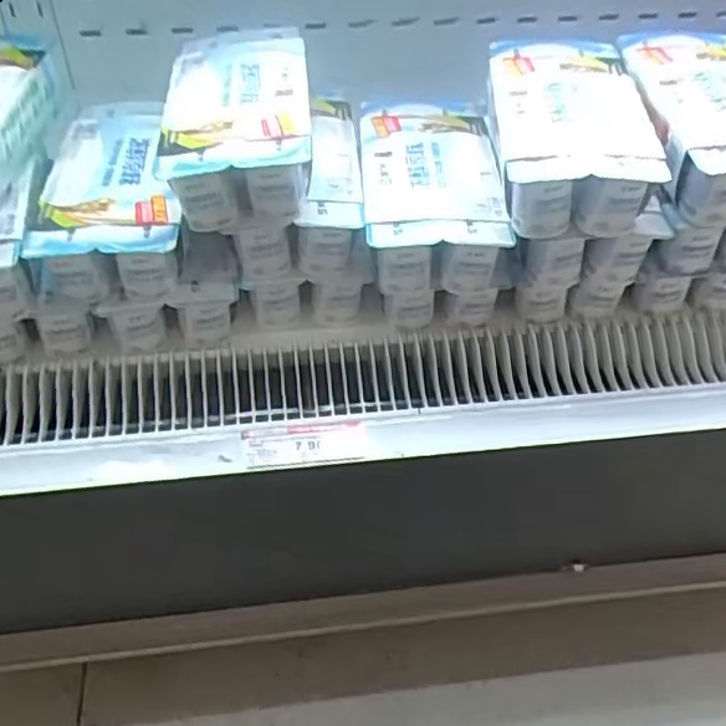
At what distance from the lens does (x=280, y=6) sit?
102.5cm

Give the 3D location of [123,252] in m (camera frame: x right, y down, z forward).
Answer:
(-0.195, -0.090, 0.601)

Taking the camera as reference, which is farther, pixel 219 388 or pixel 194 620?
pixel 194 620

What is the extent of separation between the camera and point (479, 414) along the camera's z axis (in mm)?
660

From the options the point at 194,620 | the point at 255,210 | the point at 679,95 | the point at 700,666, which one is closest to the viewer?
the point at 255,210

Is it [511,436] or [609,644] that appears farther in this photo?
[609,644]

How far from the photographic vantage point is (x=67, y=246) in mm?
603

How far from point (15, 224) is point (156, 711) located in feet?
2.079

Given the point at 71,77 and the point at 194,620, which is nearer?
the point at 194,620

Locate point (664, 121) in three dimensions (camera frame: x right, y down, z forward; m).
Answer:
(0.265, -0.213, 0.650)

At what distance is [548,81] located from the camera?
722 mm

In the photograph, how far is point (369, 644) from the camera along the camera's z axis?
38.65 inches

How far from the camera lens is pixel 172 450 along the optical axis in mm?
630

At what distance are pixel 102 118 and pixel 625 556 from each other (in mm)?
727

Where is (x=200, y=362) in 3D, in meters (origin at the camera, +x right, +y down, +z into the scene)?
(-0.151, -0.001, 0.685)

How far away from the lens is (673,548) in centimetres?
83.1

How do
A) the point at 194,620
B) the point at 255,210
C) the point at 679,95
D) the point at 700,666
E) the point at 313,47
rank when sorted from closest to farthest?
the point at 255,210 < the point at 679,95 < the point at 194,620 < the point at 700,666 < the point at 313,47

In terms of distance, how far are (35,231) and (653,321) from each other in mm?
586

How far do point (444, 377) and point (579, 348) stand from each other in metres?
0.140

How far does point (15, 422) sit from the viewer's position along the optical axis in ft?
2.115

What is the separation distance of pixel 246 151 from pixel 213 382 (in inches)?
8.71

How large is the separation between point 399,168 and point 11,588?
26.69 inches

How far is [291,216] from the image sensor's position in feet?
2.049
